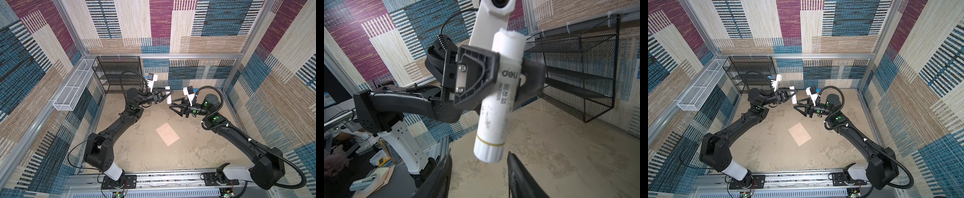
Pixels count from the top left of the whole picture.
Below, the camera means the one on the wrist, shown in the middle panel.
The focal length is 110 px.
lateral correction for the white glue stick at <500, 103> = right
